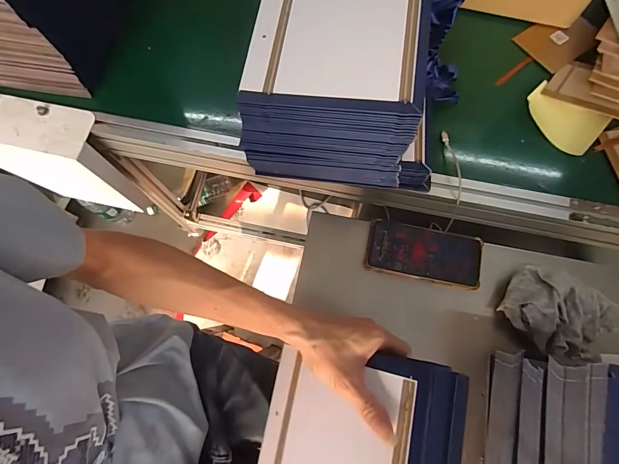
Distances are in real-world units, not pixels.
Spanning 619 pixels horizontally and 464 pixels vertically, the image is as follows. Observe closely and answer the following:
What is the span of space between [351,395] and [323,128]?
0.972ft

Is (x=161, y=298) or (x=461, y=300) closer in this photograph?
(x=161, y=298)

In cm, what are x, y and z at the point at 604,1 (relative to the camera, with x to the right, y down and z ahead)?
(53.4, -41.7, 64.3)

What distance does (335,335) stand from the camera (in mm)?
357

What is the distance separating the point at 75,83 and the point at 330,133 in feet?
1.659

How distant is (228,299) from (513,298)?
38.1cm

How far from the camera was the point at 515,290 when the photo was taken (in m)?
0.483

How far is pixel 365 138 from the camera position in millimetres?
426

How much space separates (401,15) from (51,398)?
0.682 meters

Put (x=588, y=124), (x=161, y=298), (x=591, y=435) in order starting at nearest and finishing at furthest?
(x=591, y=435)
(x=161, y=298)
(x=588, y=124)

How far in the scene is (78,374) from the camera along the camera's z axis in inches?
11.13

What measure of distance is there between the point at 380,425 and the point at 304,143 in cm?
32.8

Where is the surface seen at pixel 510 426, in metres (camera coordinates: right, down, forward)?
(0.238, 0.230, 0.410)

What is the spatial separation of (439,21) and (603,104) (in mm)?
354

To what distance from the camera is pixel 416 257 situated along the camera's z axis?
51.9cm

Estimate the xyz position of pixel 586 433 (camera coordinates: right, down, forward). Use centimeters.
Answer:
(25.1, 18.2, 31.3)

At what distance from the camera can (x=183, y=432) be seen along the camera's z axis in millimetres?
445

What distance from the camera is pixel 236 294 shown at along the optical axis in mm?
373

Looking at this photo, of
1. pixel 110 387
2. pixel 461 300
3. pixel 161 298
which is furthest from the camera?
pixel 461 300

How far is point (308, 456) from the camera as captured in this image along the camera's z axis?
618 mm

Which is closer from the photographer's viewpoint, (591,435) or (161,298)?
(591,435)

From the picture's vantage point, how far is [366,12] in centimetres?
60.9

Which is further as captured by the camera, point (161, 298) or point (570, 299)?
point (570, 299)
